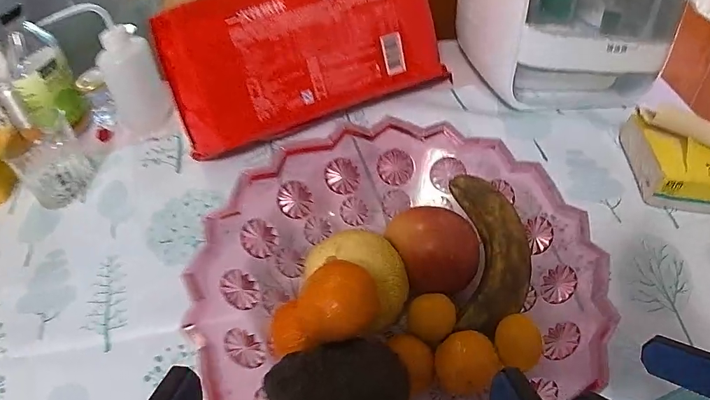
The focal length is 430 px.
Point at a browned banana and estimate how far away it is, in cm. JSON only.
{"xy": [497, 255], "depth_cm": 27.4}
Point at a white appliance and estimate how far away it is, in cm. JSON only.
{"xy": [553, 31], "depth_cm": 33.4}
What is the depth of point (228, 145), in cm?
38.9
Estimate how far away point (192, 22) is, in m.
0.313
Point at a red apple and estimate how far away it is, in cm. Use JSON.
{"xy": [434, 251], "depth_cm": 27.3}
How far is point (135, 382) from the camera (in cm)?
29.3
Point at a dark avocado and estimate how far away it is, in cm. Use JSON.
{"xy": [336, 388], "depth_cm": 20.7}
